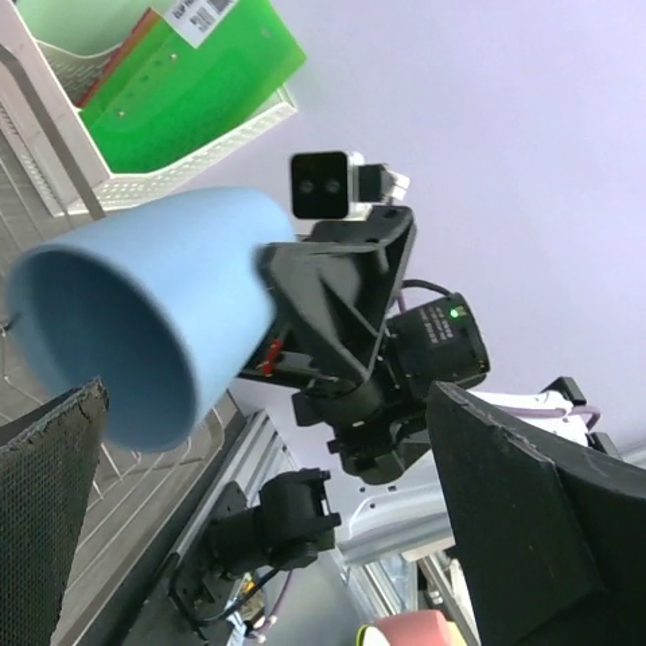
Input: Under 6.2 cm from my fingertips to the matte light-blue cup at column 150, row 302? Reply YES or NO.
Output: YES.
